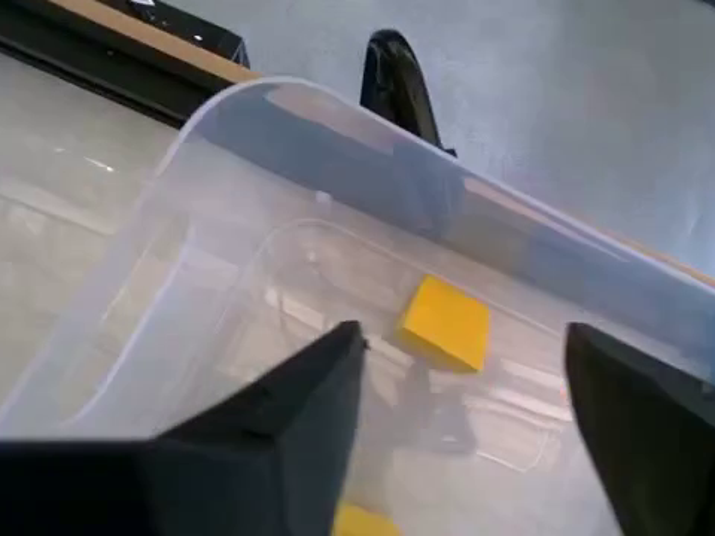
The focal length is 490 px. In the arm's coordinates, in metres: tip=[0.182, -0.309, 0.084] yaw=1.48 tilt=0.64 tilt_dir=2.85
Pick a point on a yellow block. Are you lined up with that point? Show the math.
Yellow block: pixel (443, 326)
Where the gripper would land if it went straight down: (411, 372)
Offset right in the picture ≈ 0.010 m
Offset up in the picture ≈ 0.017 m
Picture right, in the arm's axes = (cos(yaw), sin(yaw)) = (cos(1.48), sin(1.48)) = (0.091, 0.996)
Picture up, in the arm's axes = (-sin(yaw), cos(yaw)) = (-0.996, 0.091)
Move = offset right * picture right + offset up * picture up = 0.010 * (0.091, 0.996) + 0.017 * (-0.996, 0.091) = (-0.016, 0.012) m
New position = tip + move = (0.182, -0.309) + (-0.016, 0.012) = (0.166, -0.297) m
Distance to move = sqrt((-0.016)^2 + 0.012^2) = 0.02000 m
Lined up (within 0.02 m)? 0.02000 >= 0.02, so no
